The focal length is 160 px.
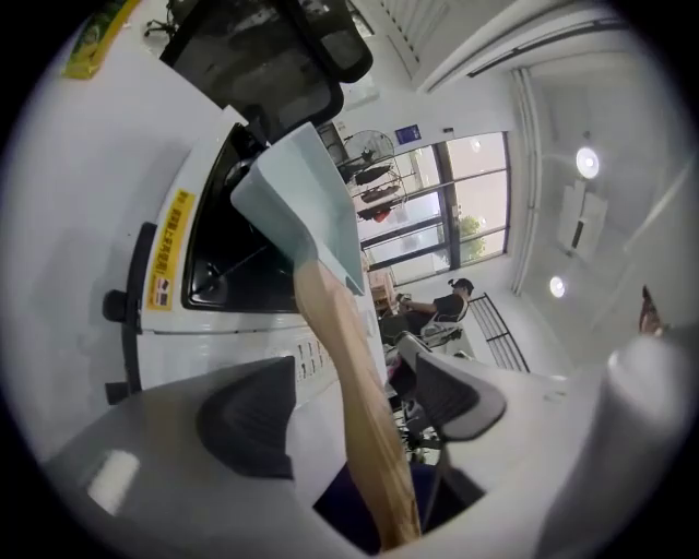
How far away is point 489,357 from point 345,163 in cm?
595.5

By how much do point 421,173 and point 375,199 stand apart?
119.6 cm

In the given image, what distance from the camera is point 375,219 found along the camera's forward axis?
11.013 ft

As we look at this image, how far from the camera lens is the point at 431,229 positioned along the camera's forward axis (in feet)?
12.65

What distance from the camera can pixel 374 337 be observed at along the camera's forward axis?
0.70 m

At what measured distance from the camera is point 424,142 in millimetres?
2471

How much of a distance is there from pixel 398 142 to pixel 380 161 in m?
0.49

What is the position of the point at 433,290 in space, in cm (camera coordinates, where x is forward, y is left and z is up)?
(455.3, -236.2, -38.0)

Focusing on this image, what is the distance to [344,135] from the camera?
2.44m

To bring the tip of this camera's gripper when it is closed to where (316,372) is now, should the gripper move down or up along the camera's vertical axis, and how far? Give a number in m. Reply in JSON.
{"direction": "down", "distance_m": 0.120}

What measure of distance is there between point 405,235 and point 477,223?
203.7cm

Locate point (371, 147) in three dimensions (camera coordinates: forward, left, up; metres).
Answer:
(2.487, -0.341, 2.342)

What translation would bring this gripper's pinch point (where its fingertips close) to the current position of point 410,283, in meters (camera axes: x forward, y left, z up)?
(4.861, -1.781, -0.110)

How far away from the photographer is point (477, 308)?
178.29 inches

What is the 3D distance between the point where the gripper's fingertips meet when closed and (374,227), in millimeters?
4061

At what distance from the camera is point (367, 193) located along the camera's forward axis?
309.5 centimetres

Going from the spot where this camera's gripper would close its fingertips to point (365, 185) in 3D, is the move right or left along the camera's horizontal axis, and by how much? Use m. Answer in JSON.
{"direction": "right", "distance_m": 0.242}

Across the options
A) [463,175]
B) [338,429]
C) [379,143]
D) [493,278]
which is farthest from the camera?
[493,278]

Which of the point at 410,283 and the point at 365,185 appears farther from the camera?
the point at 410,283

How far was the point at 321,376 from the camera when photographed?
0.28 meters

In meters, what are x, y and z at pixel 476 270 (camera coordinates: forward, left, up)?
(4.322, -3.776, 0.241)

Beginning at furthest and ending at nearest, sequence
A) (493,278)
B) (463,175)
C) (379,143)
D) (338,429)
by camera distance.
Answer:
1. (493,278)
2. (463,175)
3. (379,143)
4. (338,429)

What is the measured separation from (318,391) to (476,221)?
16.382 ft

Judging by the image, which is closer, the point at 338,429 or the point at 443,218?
the point at 338,429

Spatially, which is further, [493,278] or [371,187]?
[493,278]

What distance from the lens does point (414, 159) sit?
284.8cm

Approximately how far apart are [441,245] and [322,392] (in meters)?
4.67
